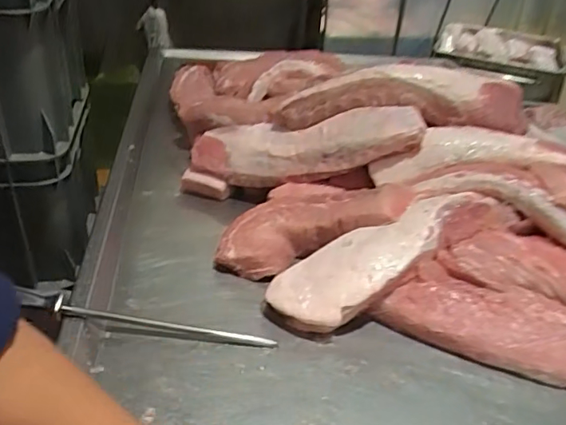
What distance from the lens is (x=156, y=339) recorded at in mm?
730

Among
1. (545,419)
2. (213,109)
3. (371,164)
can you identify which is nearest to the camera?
(545,419)

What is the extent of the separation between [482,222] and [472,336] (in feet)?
0.641

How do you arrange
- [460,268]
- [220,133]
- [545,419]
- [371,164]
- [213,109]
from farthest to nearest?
1. [213,109]
2. [220,133]
3. [371,164]
4. [460,268]
5. [545,419]

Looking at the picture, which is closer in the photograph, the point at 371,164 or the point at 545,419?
the point at 545,419

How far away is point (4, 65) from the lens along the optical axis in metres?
0.692

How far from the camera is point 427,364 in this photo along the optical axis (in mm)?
737

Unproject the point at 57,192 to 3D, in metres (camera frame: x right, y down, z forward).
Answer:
(-0.354, -0.032, 0.822)

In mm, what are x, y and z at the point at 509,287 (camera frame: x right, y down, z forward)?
(335, 110, 772)

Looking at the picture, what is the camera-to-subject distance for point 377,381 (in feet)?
2.315

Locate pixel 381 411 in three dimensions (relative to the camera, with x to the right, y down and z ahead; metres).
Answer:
(0.126, 0.253, 0.663)

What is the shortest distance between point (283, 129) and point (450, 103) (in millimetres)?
328

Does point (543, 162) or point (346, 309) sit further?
point (543, 162)

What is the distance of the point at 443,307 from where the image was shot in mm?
763

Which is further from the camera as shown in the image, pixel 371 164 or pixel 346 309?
pixel 371 164

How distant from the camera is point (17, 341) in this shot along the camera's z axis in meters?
0.377

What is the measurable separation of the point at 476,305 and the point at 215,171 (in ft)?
1.801

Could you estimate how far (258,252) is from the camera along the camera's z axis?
2.758 feet

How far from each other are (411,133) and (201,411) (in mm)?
586

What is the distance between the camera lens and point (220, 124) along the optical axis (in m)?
1.133

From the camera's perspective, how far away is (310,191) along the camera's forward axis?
101.3cm

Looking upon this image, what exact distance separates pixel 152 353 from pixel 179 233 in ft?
0.915

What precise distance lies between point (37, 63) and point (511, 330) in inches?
29.35
